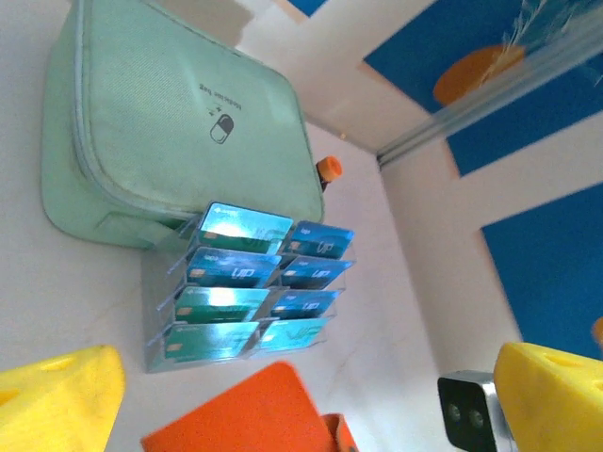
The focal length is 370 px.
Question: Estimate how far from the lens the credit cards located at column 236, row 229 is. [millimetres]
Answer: 303 millimetres

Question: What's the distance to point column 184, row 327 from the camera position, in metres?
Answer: 0.291 metres

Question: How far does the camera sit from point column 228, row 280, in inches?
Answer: 12.5 inches

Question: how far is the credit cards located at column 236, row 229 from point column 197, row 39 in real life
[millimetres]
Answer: 209 millimetres

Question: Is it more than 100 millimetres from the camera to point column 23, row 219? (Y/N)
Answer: Y

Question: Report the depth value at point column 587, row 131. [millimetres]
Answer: 614 millimetres

